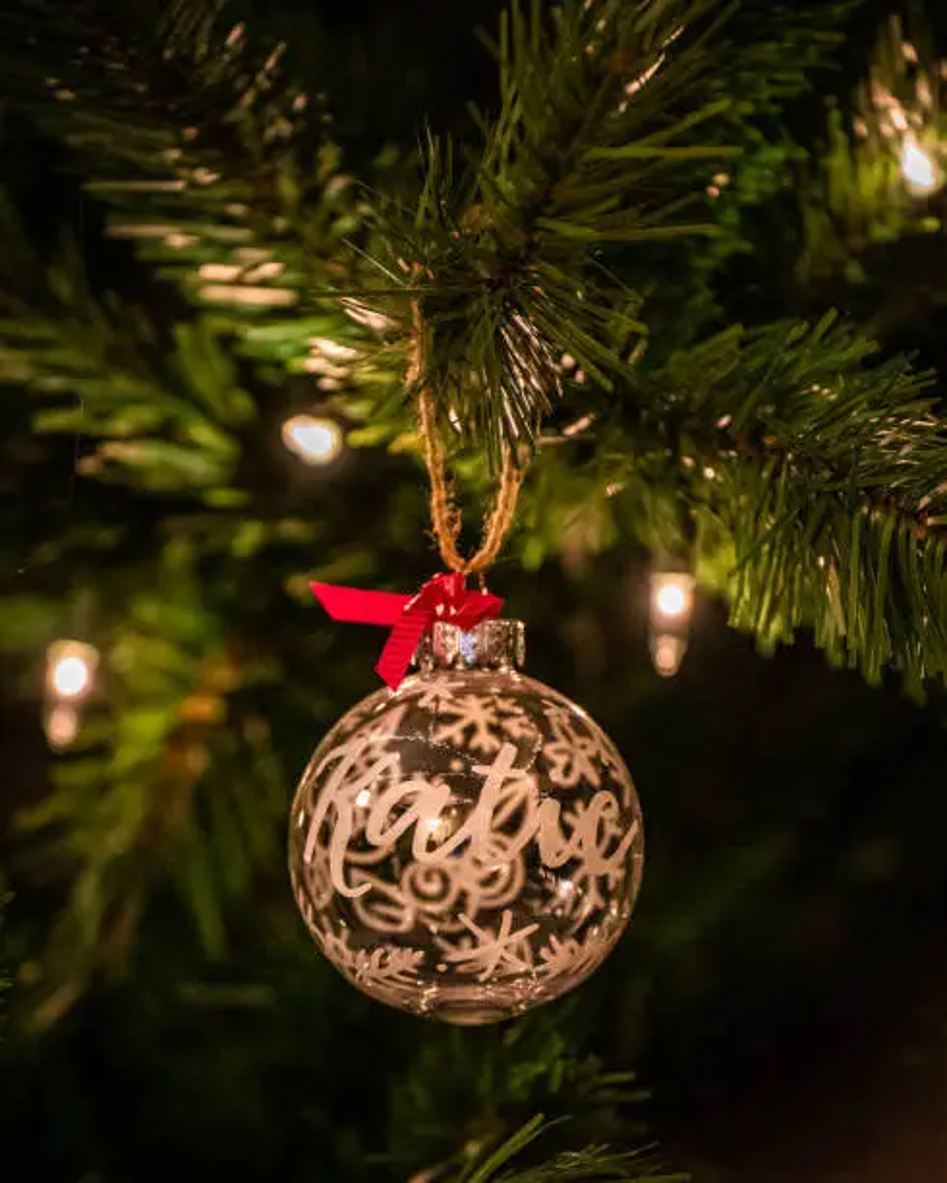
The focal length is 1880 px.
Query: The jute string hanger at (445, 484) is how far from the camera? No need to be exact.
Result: approx. 46 cm
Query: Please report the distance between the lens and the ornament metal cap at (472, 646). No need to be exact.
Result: approx. 44 cm
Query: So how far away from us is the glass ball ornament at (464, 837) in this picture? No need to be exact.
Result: approx. 40 cm
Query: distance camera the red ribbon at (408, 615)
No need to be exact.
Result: approx. 43 cm
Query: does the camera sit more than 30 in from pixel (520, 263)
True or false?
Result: false
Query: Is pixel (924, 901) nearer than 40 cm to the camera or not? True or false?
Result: false
